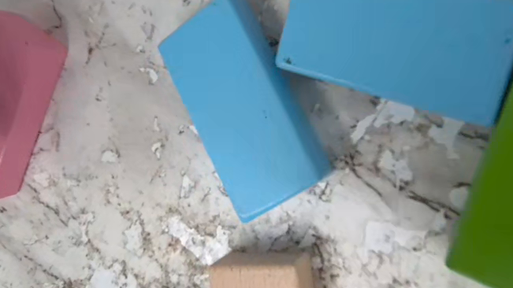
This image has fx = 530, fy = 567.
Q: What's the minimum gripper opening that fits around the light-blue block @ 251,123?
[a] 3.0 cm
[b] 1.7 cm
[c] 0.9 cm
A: [a]
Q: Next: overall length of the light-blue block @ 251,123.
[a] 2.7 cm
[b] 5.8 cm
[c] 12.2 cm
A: [b]
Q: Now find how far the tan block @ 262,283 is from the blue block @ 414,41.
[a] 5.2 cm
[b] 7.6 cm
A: [b]
